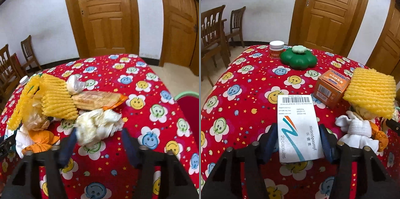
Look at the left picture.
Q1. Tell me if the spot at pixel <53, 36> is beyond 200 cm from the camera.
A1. no

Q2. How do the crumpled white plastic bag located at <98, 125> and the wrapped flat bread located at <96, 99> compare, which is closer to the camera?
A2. the crumpled white plastic bag

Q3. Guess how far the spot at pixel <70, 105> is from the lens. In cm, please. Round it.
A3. 14 cm

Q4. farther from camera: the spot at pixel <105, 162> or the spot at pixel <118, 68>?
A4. the spot at pixel <118, 68>

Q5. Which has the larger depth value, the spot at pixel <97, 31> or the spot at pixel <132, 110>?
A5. the spot at pixel <97, 31>

